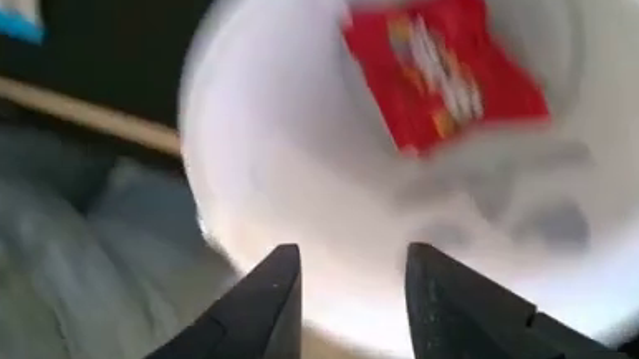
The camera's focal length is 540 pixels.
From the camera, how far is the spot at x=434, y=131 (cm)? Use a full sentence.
In camera coordinates, the spot at x=434, y=131 has a depth of 27.1 cm.
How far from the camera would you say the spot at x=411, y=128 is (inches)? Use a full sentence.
Along the camera's viewing axis, the spot at x=411, y=128 is 10.7 in out.
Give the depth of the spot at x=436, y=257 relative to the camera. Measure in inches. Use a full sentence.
The range from the camera to the spot at x=436, y=257 is 3.8 in.
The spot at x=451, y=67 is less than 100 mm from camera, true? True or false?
False
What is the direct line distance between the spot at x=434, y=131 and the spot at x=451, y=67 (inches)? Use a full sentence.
Measured in 3D, the distance from the spot at x=434, y=131 to the spot at x=451, y=67 is 1.3 in.
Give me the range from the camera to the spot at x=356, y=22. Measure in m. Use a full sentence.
The depth of the spot at x=356, y=22 is 0.255 m.
